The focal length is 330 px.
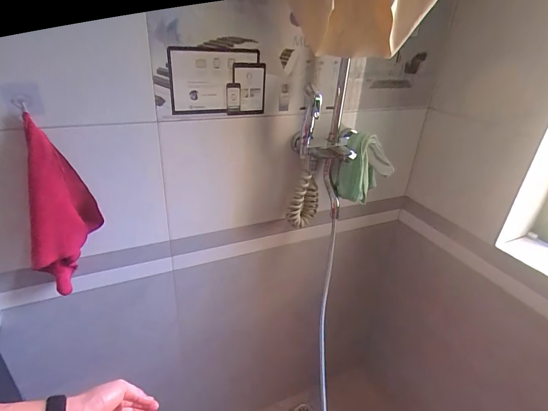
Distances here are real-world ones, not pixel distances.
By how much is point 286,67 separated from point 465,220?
0.822m

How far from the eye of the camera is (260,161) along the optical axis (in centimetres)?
83.3

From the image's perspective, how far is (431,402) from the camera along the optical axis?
1221 millimetres

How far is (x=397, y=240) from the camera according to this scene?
3.956ft

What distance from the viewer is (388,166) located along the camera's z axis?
828 mm

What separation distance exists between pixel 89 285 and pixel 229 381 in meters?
0.619

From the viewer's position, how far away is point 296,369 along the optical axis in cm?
121.6

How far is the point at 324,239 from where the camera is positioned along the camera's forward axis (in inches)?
43.65

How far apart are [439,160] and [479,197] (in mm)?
182

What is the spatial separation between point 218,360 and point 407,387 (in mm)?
748

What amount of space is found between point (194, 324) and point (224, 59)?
0.701m

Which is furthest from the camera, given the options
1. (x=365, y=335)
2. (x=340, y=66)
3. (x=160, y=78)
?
(x=365, y=335)

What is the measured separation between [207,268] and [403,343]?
873 mm

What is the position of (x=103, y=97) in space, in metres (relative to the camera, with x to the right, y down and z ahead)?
(-0.348, -0.219, 0.681)

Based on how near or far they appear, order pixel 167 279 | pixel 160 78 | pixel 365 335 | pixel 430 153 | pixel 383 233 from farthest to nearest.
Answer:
pixel 365 335 → pixel 383 233 → pixel 430 153 → pixel 167 279 → pixel 160 78

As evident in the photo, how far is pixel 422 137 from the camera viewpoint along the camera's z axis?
1051 millimetres

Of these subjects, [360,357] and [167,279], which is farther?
[360,357]

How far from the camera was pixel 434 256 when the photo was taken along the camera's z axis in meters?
1.170

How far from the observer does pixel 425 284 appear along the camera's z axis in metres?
1.231

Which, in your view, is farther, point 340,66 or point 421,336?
point 421,336

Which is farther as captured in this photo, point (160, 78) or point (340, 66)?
point (340, 66)

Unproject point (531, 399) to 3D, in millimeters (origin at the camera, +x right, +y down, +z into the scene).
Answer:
(778, 584, 1010)

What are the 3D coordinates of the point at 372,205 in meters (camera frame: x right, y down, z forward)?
(0.334, 0.001, 1.133)
